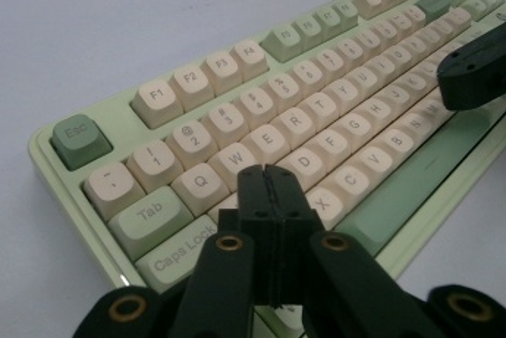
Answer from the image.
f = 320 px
1. Let's figure out how wide the green Esc key is.
The span of the green Esc key from edge to edge is 19 millimetres.
2. Say which is nearer to the lens: the green Esc key or the keyboard.
Weighing the green Esc key against the keyboard for camera distance, the nearer is the green Esc key.
3. Find the depth of the green space bar.
From the viewpoint of this photo, the green space bar is 130 millimetres away.
4. How much distance lies between the green Esc key at (79, 141) and the green space bar at (373, 221), point to point?
As the crow flies, the green Esc key at (79, 141) to the green space bar at (373, 221) is 122 millimetres.
